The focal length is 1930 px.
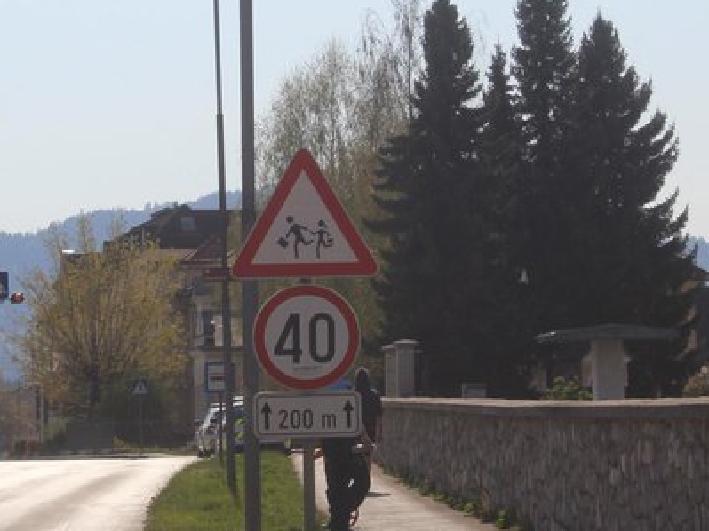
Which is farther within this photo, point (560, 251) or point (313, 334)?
point (560, 251)

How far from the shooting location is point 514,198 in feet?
197

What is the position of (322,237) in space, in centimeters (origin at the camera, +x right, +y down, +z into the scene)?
(-19, -17, 1158)

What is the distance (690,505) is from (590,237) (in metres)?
44.8

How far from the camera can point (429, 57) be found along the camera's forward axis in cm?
5559

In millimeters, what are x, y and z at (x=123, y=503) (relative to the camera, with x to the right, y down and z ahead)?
(-3845, 3974, 32112)

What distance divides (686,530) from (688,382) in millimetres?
43876

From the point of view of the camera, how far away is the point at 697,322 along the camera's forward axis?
203ft

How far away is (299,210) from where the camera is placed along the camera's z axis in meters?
11.6

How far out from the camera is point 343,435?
448 inches

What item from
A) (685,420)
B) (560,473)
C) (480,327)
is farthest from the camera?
(480,327)

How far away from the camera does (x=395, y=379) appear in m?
40.7

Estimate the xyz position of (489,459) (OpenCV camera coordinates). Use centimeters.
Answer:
(160, 231, 2343)

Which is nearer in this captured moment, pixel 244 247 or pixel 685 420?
pixel 244 247

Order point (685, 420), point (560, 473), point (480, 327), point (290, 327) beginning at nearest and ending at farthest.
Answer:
point (290, 327) < point (685, 420) < point (560, 473) < point (480, 327)

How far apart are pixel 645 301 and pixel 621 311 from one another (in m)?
1.15

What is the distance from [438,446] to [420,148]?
88.8ft

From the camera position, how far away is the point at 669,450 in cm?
1507

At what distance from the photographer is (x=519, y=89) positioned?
203ft

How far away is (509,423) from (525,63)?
41.5 meters

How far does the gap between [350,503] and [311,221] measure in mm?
8365

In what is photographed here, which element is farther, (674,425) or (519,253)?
(519,253)

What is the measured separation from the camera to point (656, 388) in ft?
187
